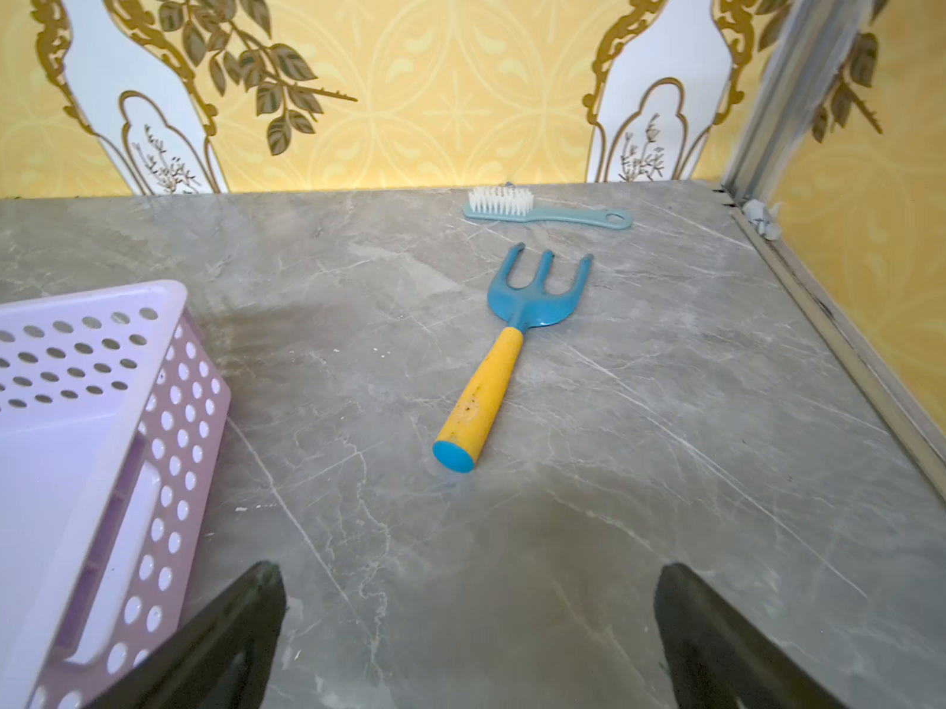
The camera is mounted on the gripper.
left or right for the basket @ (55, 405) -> left
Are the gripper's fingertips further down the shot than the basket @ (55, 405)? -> yes
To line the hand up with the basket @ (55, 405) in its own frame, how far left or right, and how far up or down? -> 10.4 in to the left, then 2.1 in down
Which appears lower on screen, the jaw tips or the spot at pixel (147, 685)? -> the spot at pixel (147, 685)
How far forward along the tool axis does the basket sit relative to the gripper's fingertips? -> approx. 6.0 in
